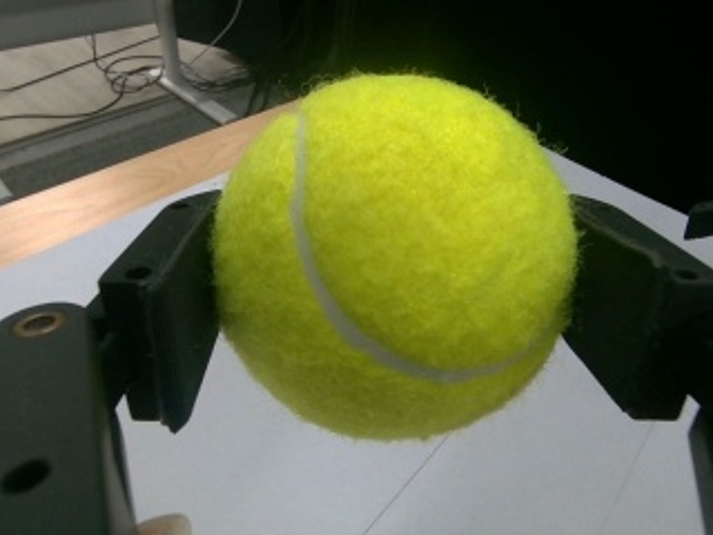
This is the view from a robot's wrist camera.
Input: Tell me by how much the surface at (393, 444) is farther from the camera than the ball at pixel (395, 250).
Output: About 21 cm further away.
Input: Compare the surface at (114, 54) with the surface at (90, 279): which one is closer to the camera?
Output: Looks like the surface at (90, 279).
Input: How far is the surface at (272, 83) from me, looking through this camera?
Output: Depth: 209 cm.
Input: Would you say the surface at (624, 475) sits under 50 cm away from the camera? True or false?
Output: True.
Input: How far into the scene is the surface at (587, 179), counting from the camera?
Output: Roughly 53 cm.
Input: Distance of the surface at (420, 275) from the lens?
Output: Roughly 7 cm.
